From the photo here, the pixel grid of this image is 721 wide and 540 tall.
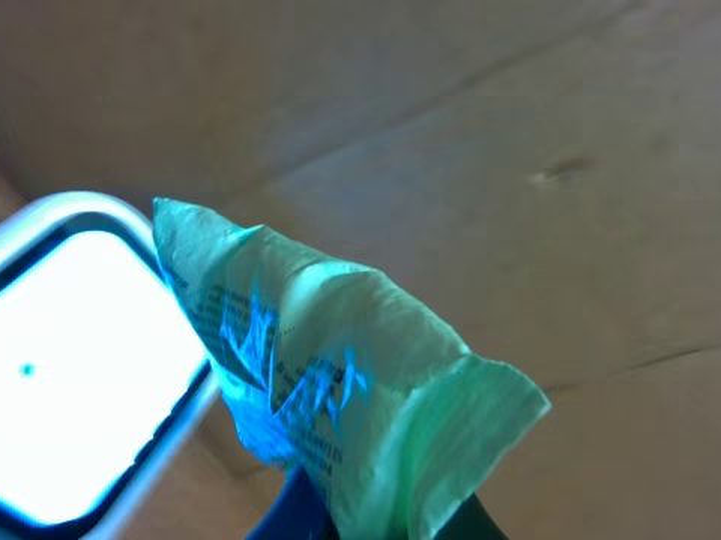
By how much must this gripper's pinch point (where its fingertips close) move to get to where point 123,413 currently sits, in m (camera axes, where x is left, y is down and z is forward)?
(0.077, 0.009, 0.058)

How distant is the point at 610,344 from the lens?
200 mm

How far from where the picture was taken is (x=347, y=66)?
18.0cm

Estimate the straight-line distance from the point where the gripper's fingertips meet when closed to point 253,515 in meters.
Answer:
0.222

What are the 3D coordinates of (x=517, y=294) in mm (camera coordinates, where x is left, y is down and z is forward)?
(-66, 10, 200)

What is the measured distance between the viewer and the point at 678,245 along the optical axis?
0.177 meters

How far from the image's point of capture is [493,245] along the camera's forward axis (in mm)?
194

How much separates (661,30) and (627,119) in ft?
0.093

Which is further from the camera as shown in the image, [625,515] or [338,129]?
[625,515]

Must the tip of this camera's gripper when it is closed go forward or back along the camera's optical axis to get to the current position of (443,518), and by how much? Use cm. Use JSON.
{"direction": "back", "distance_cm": 3.6}

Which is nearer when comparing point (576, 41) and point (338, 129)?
point (576, 41)

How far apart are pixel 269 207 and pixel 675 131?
157 mm

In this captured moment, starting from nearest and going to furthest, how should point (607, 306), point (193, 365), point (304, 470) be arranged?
point (304, 470) < point (193, 365) < point (607, 306)

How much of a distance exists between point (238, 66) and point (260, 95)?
0.044 feet

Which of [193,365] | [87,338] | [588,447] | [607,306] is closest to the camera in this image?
[87,338]

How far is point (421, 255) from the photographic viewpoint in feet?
0.669

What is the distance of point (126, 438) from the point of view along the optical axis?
0.152 meters

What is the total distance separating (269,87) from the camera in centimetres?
19.1

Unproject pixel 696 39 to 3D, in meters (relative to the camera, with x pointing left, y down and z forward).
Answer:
(-0.108, -0.074, 0.150)

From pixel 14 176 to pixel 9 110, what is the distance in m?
0.029

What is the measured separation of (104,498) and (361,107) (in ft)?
0.505

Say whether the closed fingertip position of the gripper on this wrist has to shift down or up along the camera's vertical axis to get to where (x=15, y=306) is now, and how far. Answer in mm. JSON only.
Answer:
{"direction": "up", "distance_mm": 24}

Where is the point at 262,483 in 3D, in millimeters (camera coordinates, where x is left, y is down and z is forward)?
(56, 123, 282)

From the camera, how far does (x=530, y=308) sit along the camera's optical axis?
7.94 inches

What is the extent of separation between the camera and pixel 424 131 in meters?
0.183

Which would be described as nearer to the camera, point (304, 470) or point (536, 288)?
point (304, 470)

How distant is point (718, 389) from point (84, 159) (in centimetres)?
29.4
